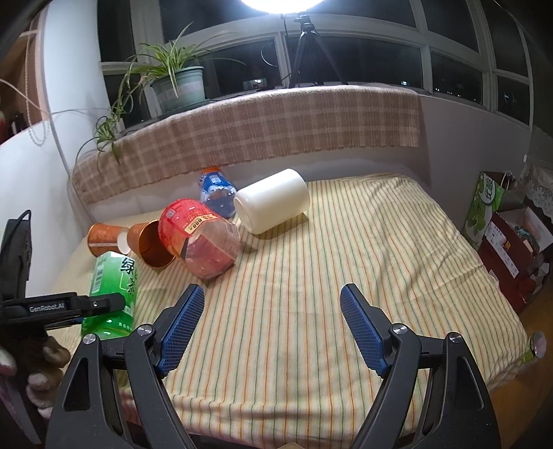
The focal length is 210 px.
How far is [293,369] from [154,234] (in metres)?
0.26

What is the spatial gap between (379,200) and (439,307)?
20.6cm

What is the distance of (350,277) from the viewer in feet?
0.76

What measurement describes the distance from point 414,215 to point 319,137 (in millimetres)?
233

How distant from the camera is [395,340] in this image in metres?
0.07

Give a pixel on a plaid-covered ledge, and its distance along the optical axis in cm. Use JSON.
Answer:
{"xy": [277, 128], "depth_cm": 37.9}

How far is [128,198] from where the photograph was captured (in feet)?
1.56

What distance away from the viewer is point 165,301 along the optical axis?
0.24m

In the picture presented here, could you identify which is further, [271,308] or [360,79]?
[360,79]

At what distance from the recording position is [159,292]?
0.26 metres

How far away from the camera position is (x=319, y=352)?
16.9cm

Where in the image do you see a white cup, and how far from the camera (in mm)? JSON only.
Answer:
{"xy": [273, 206], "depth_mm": 290}

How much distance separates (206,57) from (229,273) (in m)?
1.19

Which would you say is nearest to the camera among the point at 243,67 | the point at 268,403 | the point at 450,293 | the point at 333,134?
the point at 268,403

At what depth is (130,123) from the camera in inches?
33.83

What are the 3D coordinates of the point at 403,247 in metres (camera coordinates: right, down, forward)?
(0.173, 0.023, 0.243)

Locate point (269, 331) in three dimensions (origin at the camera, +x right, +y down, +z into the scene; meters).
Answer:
(-0.004, 0.102, 0.197)

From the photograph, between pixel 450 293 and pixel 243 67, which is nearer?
pixel 450 293

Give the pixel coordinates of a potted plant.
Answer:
(178, 86)

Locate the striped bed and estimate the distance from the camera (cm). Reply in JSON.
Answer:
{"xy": [346, 276], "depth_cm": 23.2}

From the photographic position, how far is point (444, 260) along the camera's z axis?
0.683 ft

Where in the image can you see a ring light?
[282,5]
